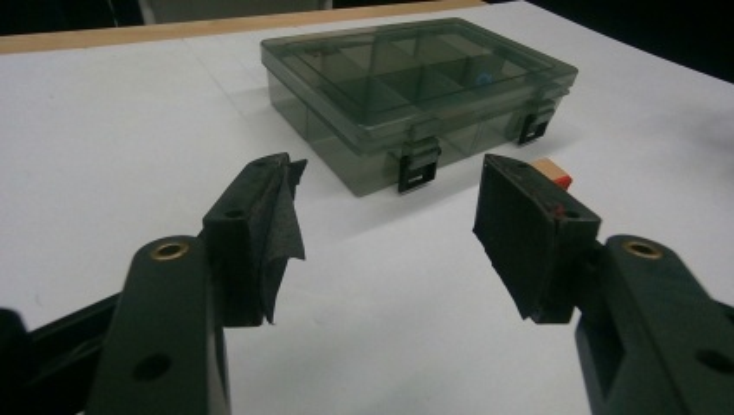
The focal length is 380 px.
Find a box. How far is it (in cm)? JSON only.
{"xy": [373, 113], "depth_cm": 20.3}
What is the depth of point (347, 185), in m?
0.230
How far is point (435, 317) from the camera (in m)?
0.171
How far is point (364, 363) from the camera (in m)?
0.152
